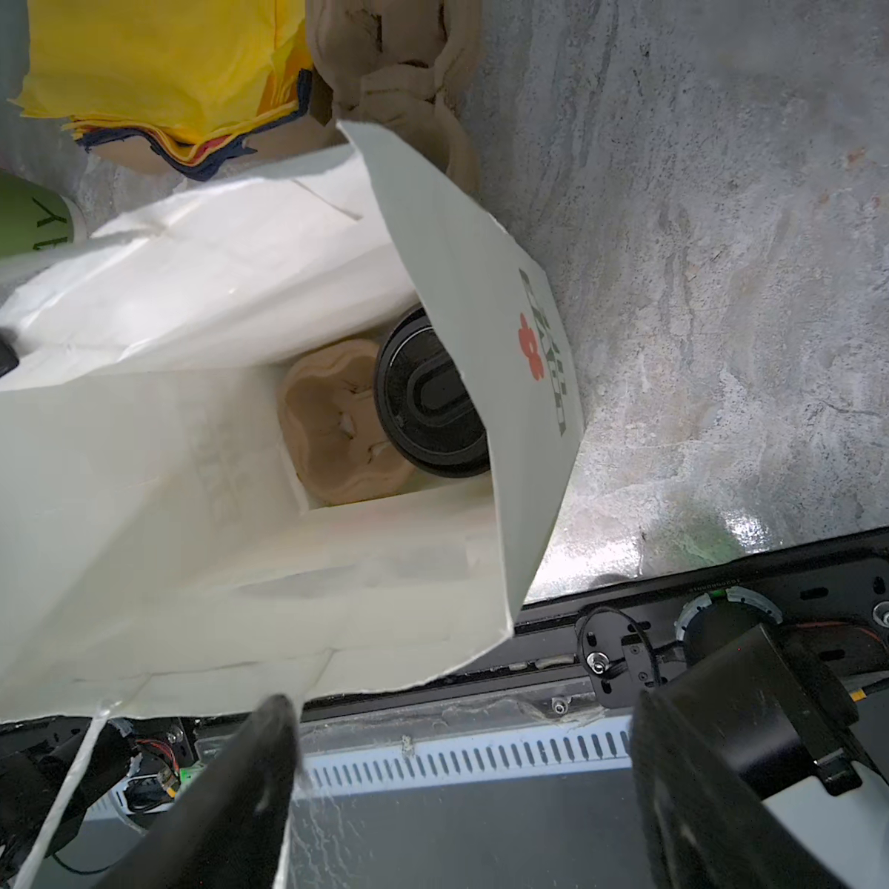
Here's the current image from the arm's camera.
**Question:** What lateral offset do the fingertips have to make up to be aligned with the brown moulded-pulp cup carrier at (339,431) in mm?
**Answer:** 90 left

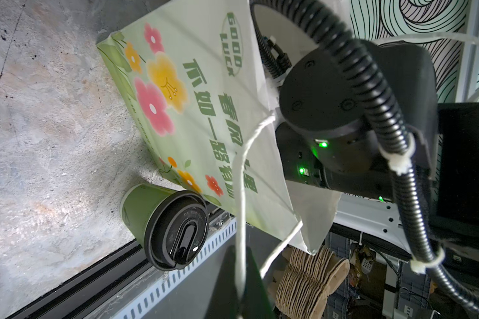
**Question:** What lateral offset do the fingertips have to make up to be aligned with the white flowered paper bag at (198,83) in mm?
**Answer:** 27 left

